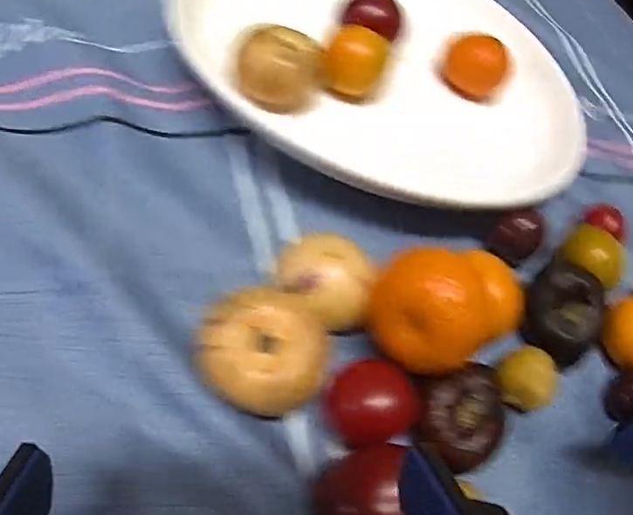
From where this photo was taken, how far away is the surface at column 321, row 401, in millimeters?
194 mm.

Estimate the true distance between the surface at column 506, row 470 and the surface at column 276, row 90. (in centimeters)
Roughly 19.9 cm in a straight line.

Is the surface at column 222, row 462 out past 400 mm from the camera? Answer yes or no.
No

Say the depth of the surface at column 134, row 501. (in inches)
6.1 in or so.

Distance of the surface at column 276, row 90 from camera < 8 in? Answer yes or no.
No

